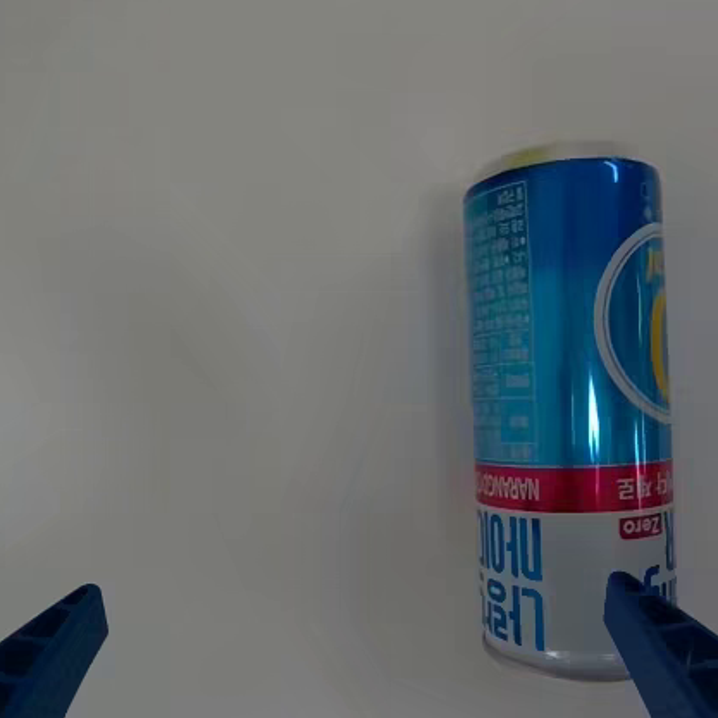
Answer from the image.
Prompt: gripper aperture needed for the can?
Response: 5.0 centimetres

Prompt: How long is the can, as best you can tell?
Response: Roughly 12.8 centimetres at its longest.

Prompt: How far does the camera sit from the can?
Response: Depth: 16.5 centimetres.

